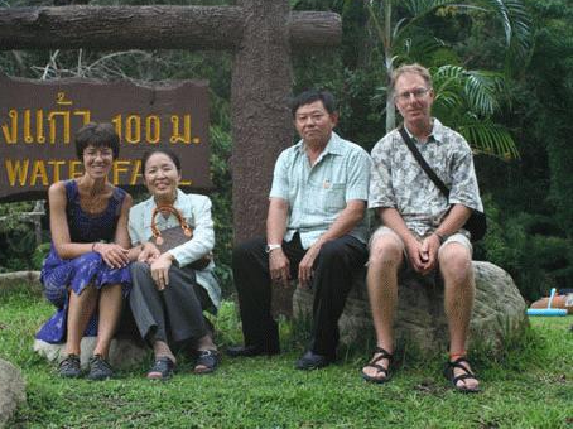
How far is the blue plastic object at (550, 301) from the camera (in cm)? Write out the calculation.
Edges: (526, 310), (567, 311)
Actual span ≈ 37.3 cm
Apparent span = √((567 − 526)² + (311 − 310)²) = 41 px
Focal length ≈ 870 px
Distance from the camera = focal length × actual span ÷ apparent span = 870 × 37.3 ÷ 41 = 791.5 cm
